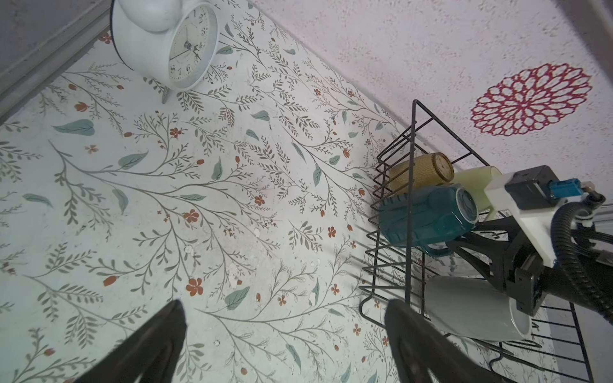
Should the gripper head left in the camera's view if it wants to get sideways closer to the teal mug? Answer: No.
To bring the white alarm clock to the middle of the view, should the image content be dragged right or left? Answer: Right.
Two claims: the teal mug is to the left of the white alarm clock, or the teal mug is to the right of the white alarm clock, from the camera's view. Which direction appears in the false claim: right or left? Answer: Left.
A curtain is lowered over the photo from its top edge. Which of the white alarm clock or the teal mug gets covered first? Answer: The white alarm clock.
